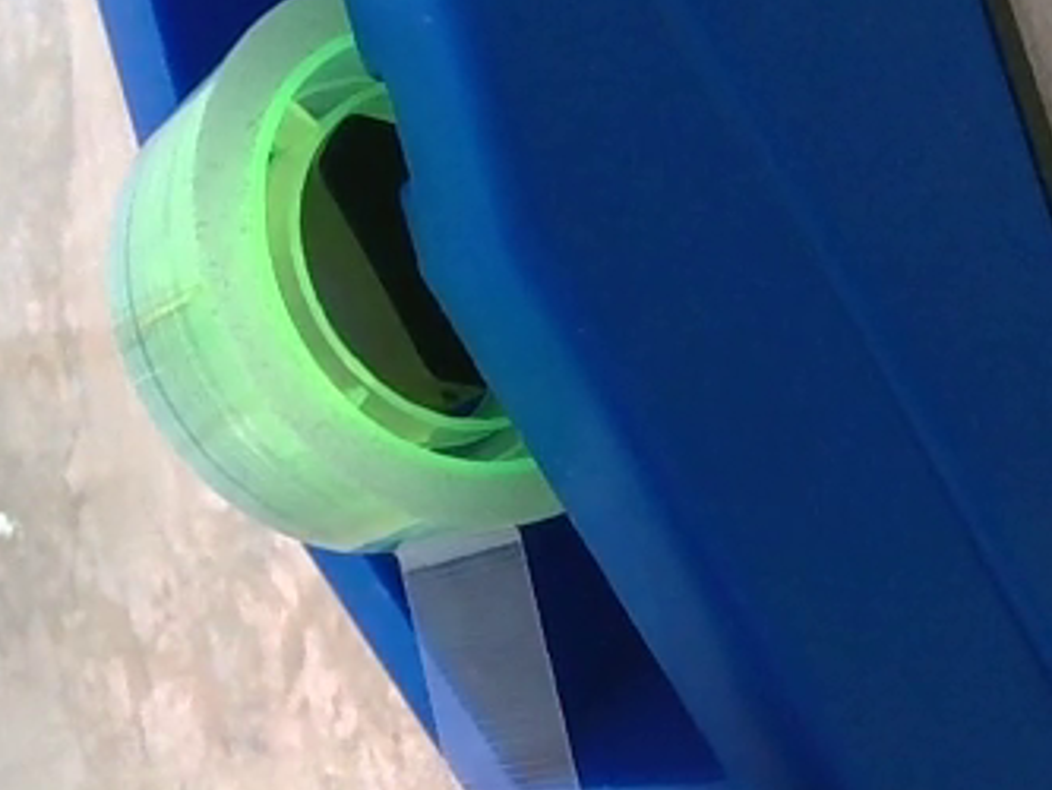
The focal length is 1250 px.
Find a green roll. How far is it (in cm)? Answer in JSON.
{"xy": [298, 330], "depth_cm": 8.6}
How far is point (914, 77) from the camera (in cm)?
10.8
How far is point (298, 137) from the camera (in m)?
0.09
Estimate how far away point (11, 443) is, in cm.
38.9
